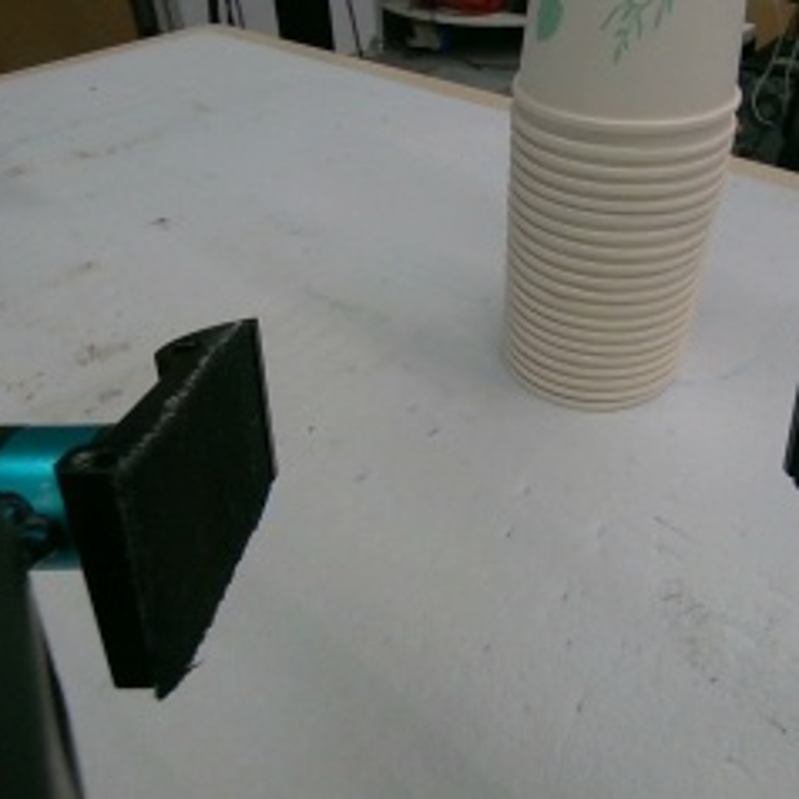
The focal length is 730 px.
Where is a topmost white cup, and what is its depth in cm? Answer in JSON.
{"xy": [629, 58], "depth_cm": 19.8}
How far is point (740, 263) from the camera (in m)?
0.356
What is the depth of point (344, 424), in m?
0.269
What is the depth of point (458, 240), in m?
0.374
